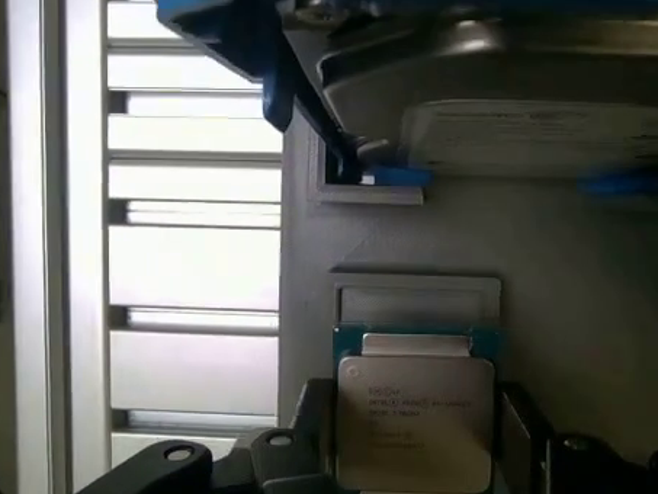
Input: The small square silvery-topped cpu seen at [416, 422] is how far from the surface at [324, 193], in cm?
Output: 6.5
Input: How far back from the lens is the surface at [92, 164], in cm?
Output: 21.5
Input: Give the depth of the small square silvery-topped cpu seen at [416, 422] relative to the camera. Use cm.
Output: 13.7
Input: So how far away from us is the surface at [84, 456] in this picture, in cm?
Output: 22.7
Input: is the camera less than 9 centimetres away from the surface at [527, 369]
Output: Nope.
Input: Can you tell if the surface at [657, 333] is closer to the camera than the surface at [445, 404]?
Output: Nope.
